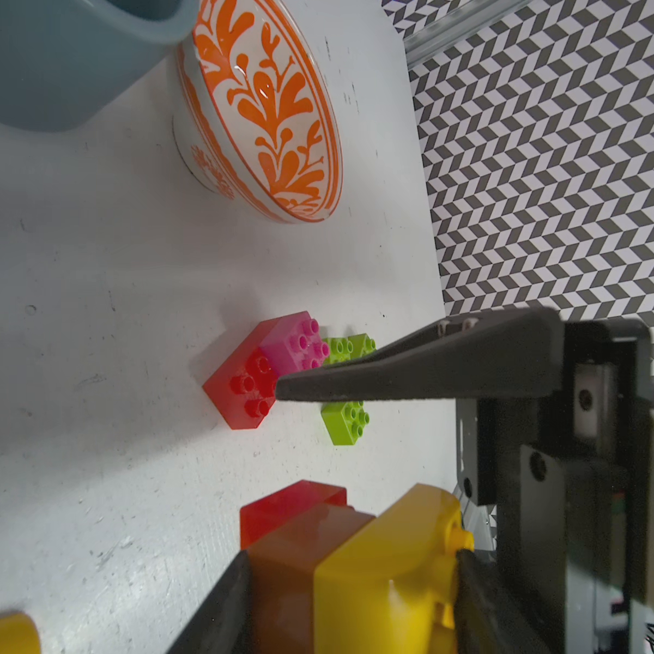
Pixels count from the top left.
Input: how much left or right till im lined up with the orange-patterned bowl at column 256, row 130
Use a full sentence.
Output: Taken left-right from the claw, the orange-patterned bowl at column 256, row 130 is located 5.2 centimeters to the left.
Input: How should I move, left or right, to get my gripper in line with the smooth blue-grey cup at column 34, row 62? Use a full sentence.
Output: The smooth blue-grey cup at column 34, row 62 lies to the gripper's left.
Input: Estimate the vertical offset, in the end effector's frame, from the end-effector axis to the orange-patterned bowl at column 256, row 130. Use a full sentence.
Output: The up/down move of the end effector in its own frame that lines it up with the orange-patterned bowl at column 256, row 130 is 10.1 centimeters up.
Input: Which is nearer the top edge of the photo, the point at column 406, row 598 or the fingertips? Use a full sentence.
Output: The fingertips are nearer the top of the photo than the point at column 406, row 598.
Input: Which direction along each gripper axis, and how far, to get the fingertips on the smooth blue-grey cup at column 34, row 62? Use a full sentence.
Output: The fingertips will meet the smooth blue-grey cup at column 34, row 62 after a gripper-frame move of 8.9 centimeters to the left, 11.1 centimeters up and 7.0 centimeters forward.
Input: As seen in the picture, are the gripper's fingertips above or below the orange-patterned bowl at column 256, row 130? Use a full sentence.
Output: The gripper's fingertips appear below the orange-patterned bowl at column 256, row 130 in the picture.
